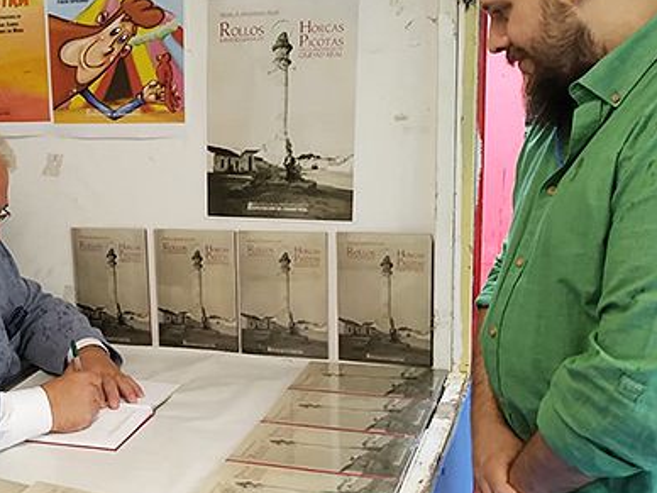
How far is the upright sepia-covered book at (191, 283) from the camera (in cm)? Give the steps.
Edge pixels: (193, 229), (199, 349)
Real size: about 25.7 cm
Size in the image = sqrt((199 - 193)^2 + (349 - 229)^2) = 120 px
Focal length: about 780 px
Depth = focal length * real size / size in the image = 780 * 25.7 / 120 = 167.1 cm
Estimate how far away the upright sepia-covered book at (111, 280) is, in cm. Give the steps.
Edge pixels: (108, 227), (114, 343)
Real size: about 25.8 cm
Size in the image = sqrt((114 - 108)^2 + (343 - 227)^2) = 116 px
Depth = focal length * real size / size in the image = 780 * 25.8 / 116 = 173.5 cm
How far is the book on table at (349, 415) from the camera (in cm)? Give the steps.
Edge pixels: (272, 406), (429, 418)
Real size: about 27.5 cm
Size in the image = sqrt((429 - 272)^2 + (418 - 406)^2) = 157 px
Depth = focal length * real size / size in the image = 780 * 27.5 / 157 = 136.6 cm
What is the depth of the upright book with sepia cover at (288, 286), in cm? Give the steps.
Edge pixels: (282, 231), (282, 355)
Real size: about 25.7 cm
Size in the image = 355 - 231 = 124 px
Depth = focal length * real size / size in the image = 780 * 25.7 / 124 = 161.7 cm
